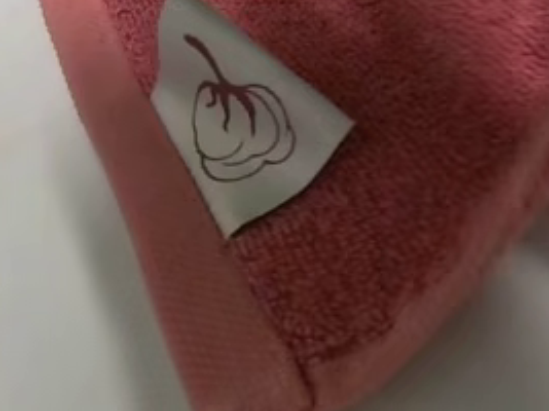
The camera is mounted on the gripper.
**Question:** I want to know how far the point at column 75, row 198 is from the camera.
1. 12.0 cm
2. 19.4 cm
3. 7.4 cm
**Answer:** 2

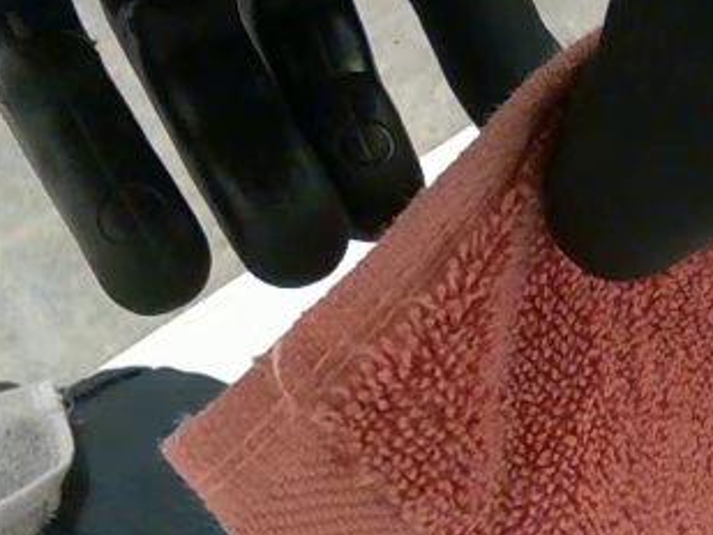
**Question:** I want to know how far the point at column 188, row 12 is from the camera.
1. 12.9 cm
2. 18.3 cm
3. 25.9 cm
**Answer:** 1

